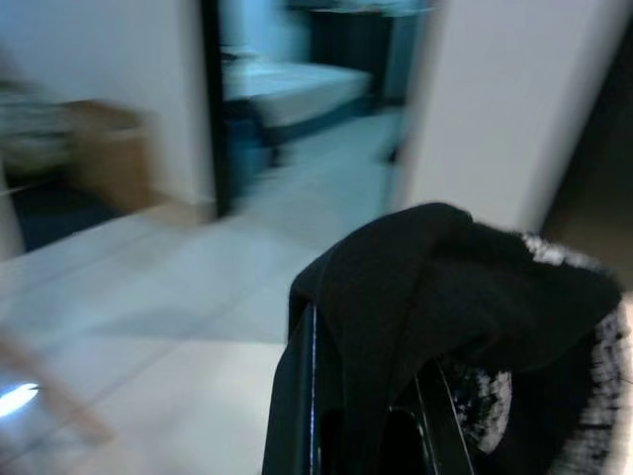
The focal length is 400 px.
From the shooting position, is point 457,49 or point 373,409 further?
point 457,49

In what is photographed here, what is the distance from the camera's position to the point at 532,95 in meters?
0.83

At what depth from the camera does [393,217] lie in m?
0.09

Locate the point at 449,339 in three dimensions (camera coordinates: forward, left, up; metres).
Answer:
(0.070, -0.022, -0.018)

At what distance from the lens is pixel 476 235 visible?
8.5cm

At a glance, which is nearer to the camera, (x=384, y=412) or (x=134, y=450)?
(x=384, y=412)

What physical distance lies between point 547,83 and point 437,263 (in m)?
0.92

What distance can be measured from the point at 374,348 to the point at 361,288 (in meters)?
0.01

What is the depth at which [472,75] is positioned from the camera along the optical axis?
86.1 cm

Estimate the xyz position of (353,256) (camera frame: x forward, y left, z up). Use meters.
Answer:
(0.080, -0.007, -0.004)

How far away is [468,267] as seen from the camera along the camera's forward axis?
0.08m

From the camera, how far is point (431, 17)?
2.809 feet

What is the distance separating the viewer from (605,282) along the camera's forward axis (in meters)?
0.09

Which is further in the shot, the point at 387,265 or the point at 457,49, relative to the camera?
the point at 457,49

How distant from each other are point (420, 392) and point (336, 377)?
0.01m

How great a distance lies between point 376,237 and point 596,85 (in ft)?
3.14

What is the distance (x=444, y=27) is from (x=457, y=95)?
0.470 feet

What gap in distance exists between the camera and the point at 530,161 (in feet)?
2.85

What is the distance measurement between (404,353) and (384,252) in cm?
2.0

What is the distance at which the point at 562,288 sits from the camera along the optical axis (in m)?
0.09

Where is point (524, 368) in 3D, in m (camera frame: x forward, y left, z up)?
(0.085, -0.043, -0.028)
